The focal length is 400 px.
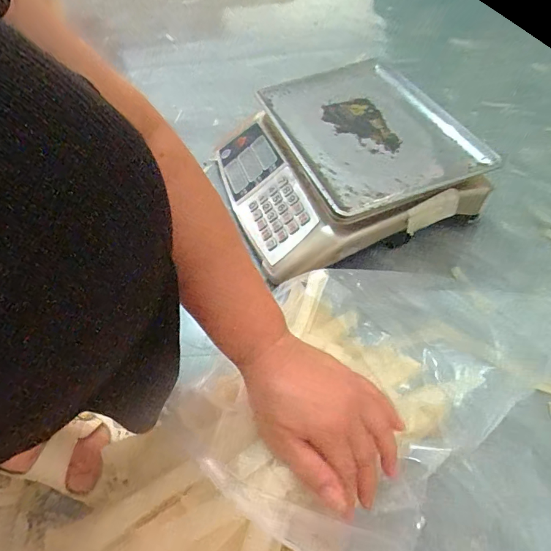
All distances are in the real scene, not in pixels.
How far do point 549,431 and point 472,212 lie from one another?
0.30 metres

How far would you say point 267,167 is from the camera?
2.089 ft

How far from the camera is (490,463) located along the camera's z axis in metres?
0.42

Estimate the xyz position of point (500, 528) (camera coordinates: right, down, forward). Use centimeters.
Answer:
(22.2, 25.0, 39.4)

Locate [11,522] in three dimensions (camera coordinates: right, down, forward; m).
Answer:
(-0.272, 0.255, 0.412)

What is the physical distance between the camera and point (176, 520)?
0.28 m

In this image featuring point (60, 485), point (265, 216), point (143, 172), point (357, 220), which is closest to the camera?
point (143, 172)

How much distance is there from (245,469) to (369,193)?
36.6 centimetres

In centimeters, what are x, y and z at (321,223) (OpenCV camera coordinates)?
(6.1, -7.0, 53.7)

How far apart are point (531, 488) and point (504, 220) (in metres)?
0.38

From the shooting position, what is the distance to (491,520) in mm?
397

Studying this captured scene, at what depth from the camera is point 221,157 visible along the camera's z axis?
71.7 cm

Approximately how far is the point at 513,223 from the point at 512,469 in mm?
365

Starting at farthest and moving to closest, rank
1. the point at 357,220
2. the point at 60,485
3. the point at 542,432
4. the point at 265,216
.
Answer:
the point at 265,216
the point at 357,220
the point at 542,432
the point at 60,485

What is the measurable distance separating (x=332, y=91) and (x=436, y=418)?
0.69 meters

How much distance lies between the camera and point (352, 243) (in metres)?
0.54

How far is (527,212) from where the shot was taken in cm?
63.1

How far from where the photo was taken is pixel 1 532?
408 mm

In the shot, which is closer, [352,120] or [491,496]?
[491,496]

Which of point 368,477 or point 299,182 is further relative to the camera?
point 299,182

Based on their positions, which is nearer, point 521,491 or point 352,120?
point 521,491

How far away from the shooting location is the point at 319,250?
543 millimetres

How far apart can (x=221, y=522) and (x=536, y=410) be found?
36.5 centimetres
